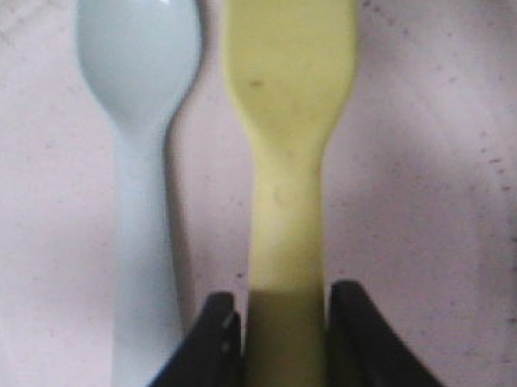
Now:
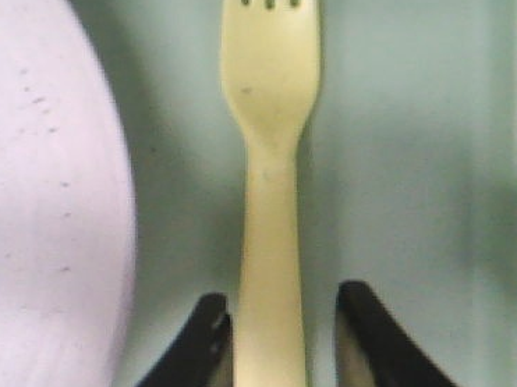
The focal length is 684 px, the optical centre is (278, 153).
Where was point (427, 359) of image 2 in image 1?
on the gripper
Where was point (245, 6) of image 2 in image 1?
moved
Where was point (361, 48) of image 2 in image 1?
out of view
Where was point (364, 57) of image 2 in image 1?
out of view
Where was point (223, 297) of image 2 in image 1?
on the gripper
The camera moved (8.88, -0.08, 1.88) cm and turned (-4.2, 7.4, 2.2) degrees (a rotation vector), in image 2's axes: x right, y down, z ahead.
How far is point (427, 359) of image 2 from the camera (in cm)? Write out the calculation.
Same point in image 1: it moves with the camera, so can't triangulate
Estimated depth ≈ 8.8 cm
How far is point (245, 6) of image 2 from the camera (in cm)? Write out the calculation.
Same point in image 1: it moved, so can't triangulate
Estimated depth ≈ 17.3 cm
